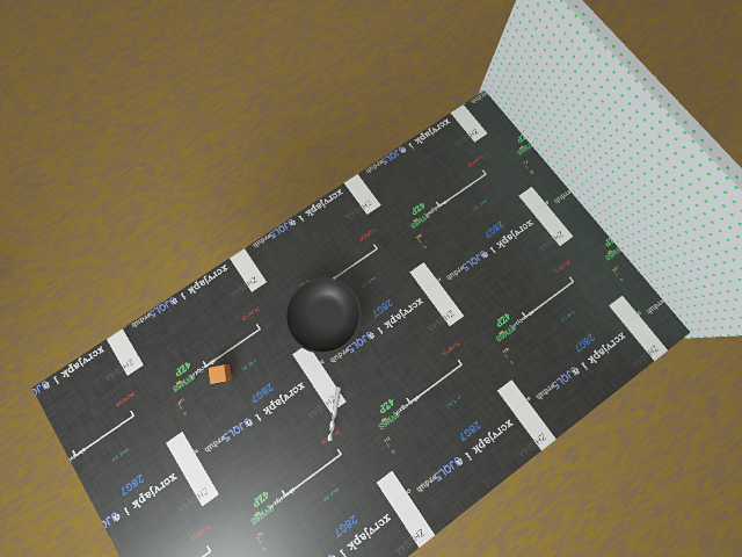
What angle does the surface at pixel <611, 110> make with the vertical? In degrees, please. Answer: 0
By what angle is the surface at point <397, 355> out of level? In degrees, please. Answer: 0
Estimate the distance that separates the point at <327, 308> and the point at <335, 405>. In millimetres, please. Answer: 160
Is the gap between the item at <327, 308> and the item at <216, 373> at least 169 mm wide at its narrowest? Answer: nope
